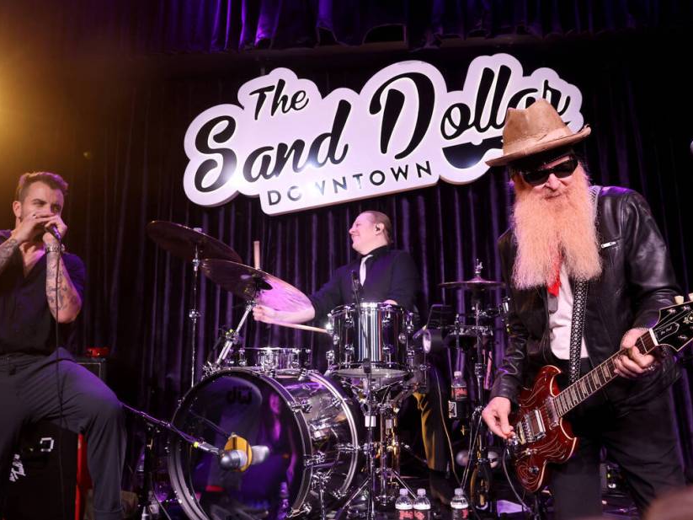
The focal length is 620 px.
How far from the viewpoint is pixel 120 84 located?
696 centimetres

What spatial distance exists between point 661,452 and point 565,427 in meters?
0.31

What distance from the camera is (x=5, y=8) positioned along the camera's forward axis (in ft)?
21.3

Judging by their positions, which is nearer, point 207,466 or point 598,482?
point 598,482

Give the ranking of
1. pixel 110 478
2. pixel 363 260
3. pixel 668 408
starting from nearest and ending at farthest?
1. pixel 668 408
2. pixel 110 478
3. pixel 363 260

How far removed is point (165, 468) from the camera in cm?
504

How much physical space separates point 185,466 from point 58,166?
4039 millimetres

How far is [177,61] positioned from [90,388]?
431 cm

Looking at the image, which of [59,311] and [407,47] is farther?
[407,47]

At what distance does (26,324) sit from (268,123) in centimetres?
380

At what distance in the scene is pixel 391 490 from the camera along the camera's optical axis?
4853mm

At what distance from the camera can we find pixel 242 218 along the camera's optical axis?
6.66 m

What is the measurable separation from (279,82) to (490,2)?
2.29 meters

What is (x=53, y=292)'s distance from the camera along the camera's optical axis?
11.5 feet

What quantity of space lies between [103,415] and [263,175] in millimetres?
3630

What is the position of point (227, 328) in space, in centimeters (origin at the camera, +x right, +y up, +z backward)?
(-98, -56, -510)

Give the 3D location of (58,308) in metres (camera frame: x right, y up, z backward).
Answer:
(-1.63, -0.28, -3.47)

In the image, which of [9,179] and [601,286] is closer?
[601,286]

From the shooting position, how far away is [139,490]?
5.16m

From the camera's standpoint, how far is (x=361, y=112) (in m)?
6.52

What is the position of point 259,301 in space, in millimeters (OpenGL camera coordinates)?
(-681, -324, -4852)

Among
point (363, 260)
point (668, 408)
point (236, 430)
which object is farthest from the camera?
point (363, 260)

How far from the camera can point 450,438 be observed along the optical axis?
16.8 ft
